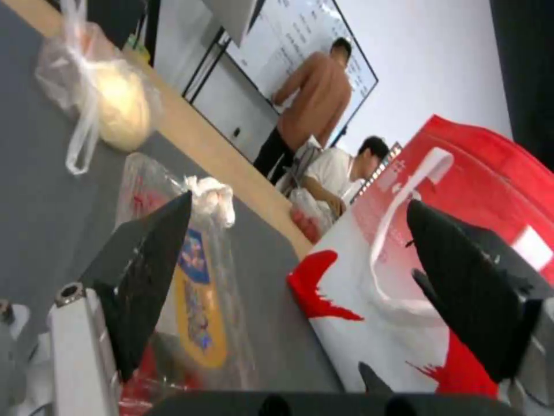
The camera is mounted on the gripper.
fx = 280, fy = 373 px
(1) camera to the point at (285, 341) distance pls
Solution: The depth is 335mm.
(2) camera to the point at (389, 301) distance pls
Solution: The depth is 292mm.
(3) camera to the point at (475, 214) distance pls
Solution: The depth is 268mm.
